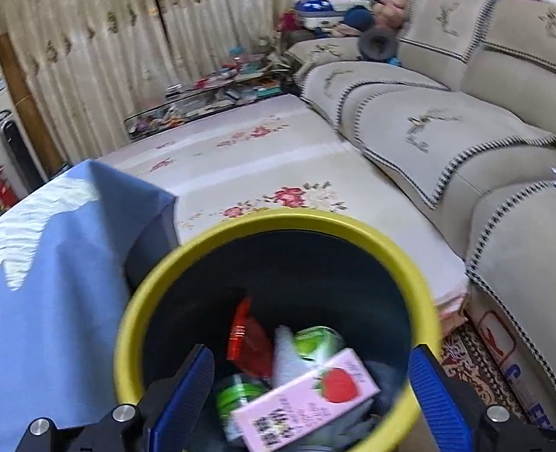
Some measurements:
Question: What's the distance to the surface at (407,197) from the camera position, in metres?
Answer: 1.057 m

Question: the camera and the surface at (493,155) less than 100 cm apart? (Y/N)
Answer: Y

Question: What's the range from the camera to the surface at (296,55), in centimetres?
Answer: 187.2 cm

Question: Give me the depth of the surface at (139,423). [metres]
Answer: 0.067 m

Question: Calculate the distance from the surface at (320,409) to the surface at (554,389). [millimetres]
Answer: 566 mm

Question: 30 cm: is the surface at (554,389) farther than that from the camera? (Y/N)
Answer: Y

